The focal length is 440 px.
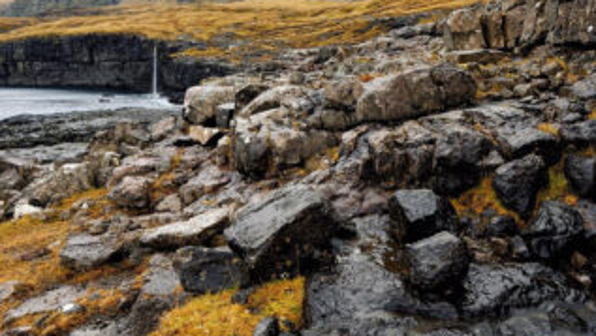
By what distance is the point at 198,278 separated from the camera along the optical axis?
10.8 meters

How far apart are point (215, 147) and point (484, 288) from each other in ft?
49.3

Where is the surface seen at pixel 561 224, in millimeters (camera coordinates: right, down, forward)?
(6538, 1396, 10025)

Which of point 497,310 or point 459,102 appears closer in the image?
point 497,310

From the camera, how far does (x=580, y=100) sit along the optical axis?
1297 cm

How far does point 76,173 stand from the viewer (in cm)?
2052

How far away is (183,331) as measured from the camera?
8907mm

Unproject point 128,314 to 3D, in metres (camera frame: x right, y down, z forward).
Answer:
(-3.53, 3.16, 10.15)

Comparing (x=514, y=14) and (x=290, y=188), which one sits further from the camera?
(x=514, y=14)

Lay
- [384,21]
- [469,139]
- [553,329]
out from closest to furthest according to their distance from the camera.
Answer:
[553,329]
[469,139]
[384,21]

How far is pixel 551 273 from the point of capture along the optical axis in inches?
374

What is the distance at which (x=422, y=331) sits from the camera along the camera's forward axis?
8404mm

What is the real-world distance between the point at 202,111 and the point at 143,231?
1162 cm

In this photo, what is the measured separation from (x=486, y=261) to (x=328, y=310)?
3.99 m

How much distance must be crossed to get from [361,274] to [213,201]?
712cm

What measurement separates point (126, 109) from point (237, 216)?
5314 centimetres

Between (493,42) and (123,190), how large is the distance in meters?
17.6

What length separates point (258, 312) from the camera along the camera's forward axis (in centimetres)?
935

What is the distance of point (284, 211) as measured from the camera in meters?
11.3

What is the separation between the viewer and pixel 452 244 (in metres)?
9.65

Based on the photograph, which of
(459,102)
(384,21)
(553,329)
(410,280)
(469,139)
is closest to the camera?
(553,329)

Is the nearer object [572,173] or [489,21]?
[572,173]

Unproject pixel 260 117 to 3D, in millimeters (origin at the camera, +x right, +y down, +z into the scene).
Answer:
(-1419, -2130, 18851)
